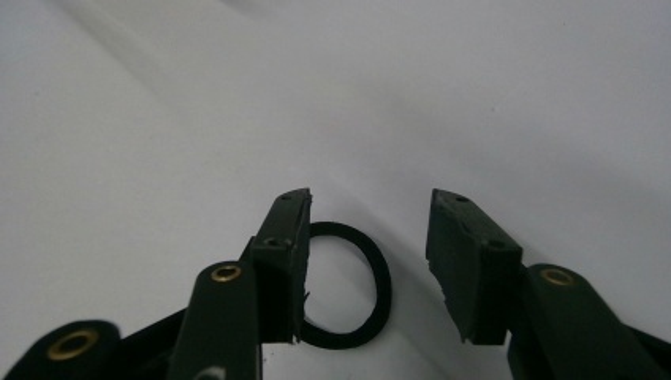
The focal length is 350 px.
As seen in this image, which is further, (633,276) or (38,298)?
(38,298)

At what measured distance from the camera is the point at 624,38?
146 millimetres

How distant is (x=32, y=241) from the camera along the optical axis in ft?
0.529

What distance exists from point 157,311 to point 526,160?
156 mm

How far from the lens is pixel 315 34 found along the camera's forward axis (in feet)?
0.596

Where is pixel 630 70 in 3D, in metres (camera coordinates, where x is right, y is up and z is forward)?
(0.121, 0.049, 0.139)

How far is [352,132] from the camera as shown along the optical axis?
0.500 ft

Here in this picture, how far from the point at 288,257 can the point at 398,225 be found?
0.069 metres

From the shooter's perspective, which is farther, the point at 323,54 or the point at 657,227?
the point at 323,54

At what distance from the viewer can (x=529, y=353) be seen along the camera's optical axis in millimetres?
61

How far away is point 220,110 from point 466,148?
118 millimetres

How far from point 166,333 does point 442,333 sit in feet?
0.283

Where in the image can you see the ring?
(345,287)

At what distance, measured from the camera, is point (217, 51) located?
0.190m

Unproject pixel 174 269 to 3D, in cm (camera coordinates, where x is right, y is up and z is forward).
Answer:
(-6.6, -3.3, 14.2)

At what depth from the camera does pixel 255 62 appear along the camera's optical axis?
0.181m

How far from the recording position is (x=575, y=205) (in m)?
0.122
